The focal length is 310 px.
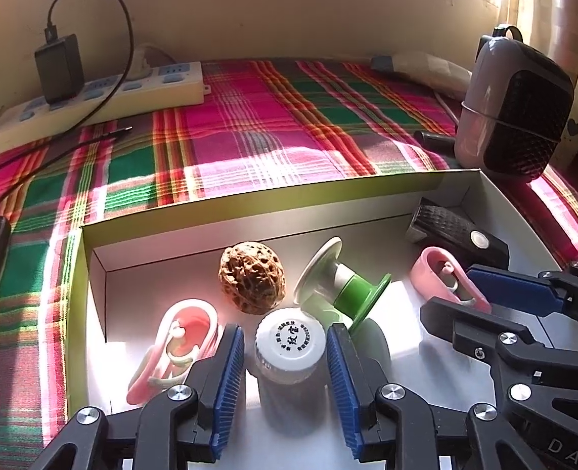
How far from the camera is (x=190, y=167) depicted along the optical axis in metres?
0.20

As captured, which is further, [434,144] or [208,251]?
[434,144]

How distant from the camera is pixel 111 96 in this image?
0.24 metres

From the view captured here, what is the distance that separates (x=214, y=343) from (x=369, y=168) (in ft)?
0.57

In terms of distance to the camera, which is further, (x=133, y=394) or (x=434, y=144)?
(x=434, y=144)

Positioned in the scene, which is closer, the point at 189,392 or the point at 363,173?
the point at 189,392

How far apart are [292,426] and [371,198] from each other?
0.403 feet

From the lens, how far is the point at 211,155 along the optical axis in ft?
0.71

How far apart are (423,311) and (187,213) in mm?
116

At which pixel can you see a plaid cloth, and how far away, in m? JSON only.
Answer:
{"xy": [264, 137], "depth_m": 0.241}

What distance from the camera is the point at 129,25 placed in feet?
0.73

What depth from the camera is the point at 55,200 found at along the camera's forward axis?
0.576ft

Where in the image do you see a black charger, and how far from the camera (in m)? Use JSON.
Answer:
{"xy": [57, 66], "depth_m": 0.208}

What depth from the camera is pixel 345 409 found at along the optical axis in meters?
0.08

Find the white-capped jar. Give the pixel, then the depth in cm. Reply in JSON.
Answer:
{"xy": [290, 348], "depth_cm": 10.9}

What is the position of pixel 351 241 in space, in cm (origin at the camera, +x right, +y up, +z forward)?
(3.5, -0.3, 17.2)

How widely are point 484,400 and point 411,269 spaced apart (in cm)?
8.2

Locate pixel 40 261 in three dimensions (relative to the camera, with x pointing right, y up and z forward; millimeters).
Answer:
(-147, -13, 142)

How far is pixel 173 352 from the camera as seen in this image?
0.11 m

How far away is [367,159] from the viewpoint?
23.8 cm
